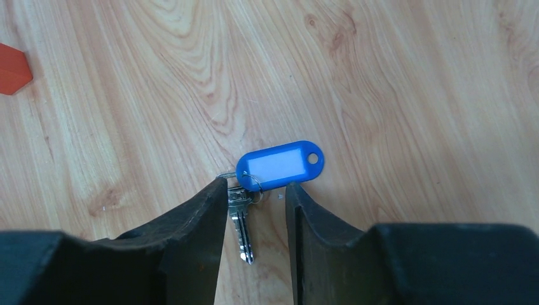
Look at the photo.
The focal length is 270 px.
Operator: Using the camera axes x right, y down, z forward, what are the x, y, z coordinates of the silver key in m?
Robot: [-0.015, 0.026, 0.156]
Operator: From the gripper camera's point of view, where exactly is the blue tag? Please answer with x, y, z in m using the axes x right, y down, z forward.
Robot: [0.004, 0.009, 0.150]
